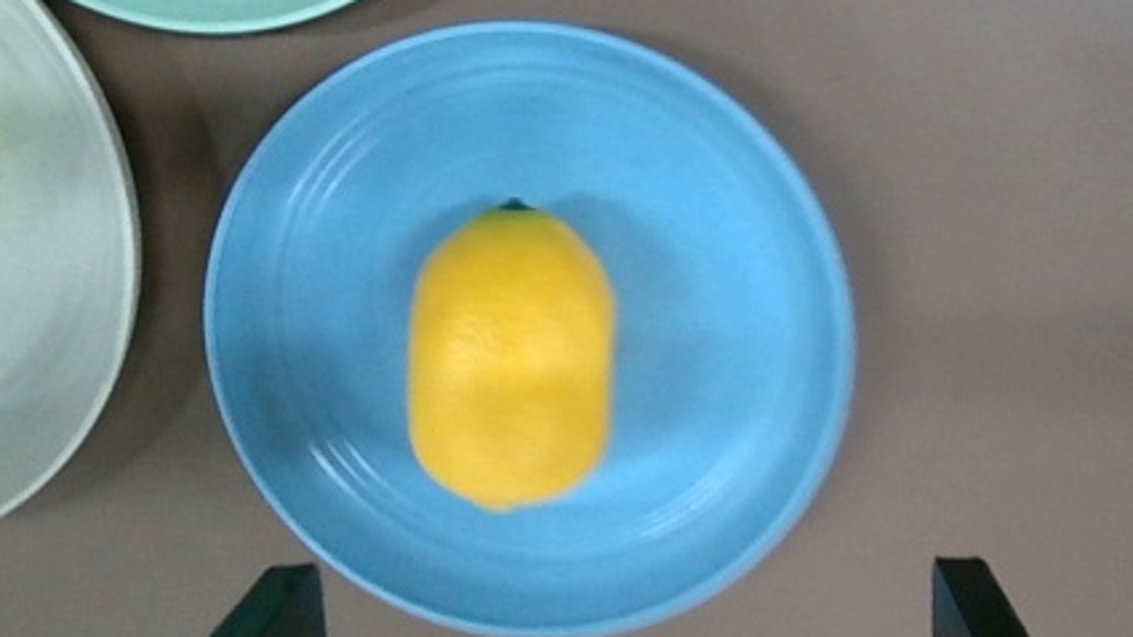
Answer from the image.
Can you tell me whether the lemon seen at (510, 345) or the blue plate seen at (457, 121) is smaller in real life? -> The lemon.
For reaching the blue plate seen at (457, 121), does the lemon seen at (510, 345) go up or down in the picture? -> Up.
